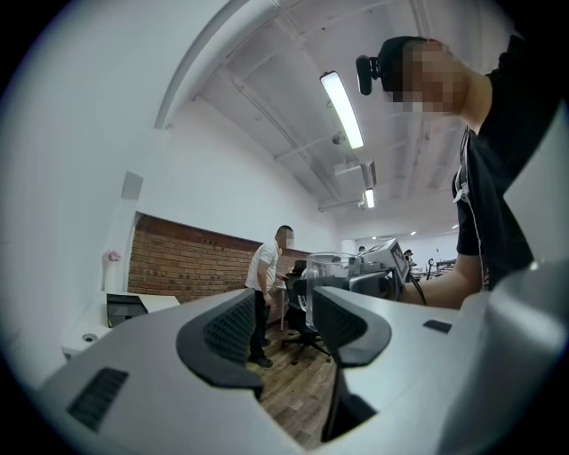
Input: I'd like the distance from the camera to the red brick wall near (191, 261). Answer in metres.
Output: 1.17
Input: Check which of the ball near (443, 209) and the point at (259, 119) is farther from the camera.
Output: not in this picture
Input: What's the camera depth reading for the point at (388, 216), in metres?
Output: 3.58
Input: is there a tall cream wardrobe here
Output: no
